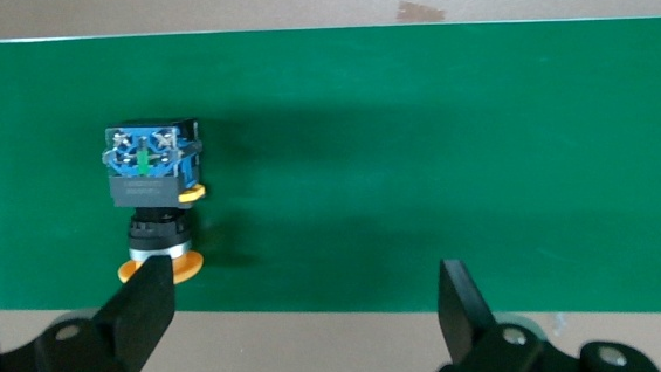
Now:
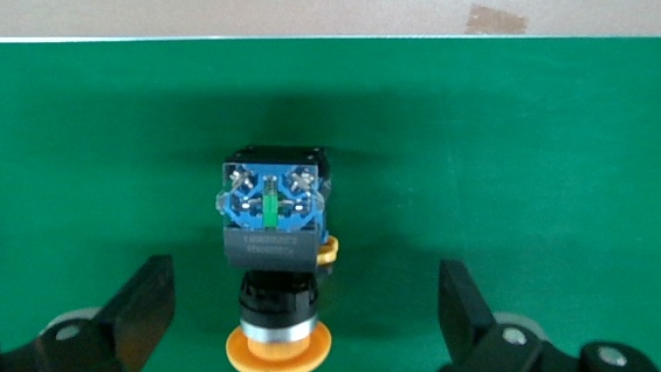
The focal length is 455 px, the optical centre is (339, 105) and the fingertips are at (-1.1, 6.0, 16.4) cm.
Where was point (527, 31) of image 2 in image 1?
[444, 20]
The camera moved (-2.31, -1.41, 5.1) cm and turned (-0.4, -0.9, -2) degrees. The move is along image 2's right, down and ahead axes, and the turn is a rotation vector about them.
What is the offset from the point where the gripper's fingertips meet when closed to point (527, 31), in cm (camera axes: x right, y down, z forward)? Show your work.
Match in image 1: (444, 20)
Lens distortion: small
With the camera's turn undone = (444, 20) rotated by (0.4, 0.9, 2) degrees = (455, 20)
Parallax in x = 455 − 527 = -72 px
Pixels from centre = 455 − 339 = 116 px
Depth = (focal length × move right − pixels from centre × move ahead) ÷ parallax = (455 × (-2.31) − 116 × 5.1) ÷ (-72) = (-1051.05 − 591.6) ÷ (-72) = -1642.65 ÷ (-72) = 22.8 cm
Right of the camera = (x − centre x) × depth ÷ focal length = (527 − 339) × 22.8 ÷ 455 = 9.4 cm
Down from the camera = (y − centre y) × depth ÷ focal length = (31 − 105) × 22.8 ÷ 455 = -3.7 cm
From the fingertips = (right, down, depth) − fingertips = (9.4, -3.7, 22.8) − (-1.1, 6.0, 16.4) = (10.5, -9.7, 6.4) cm
Between the fingers? no
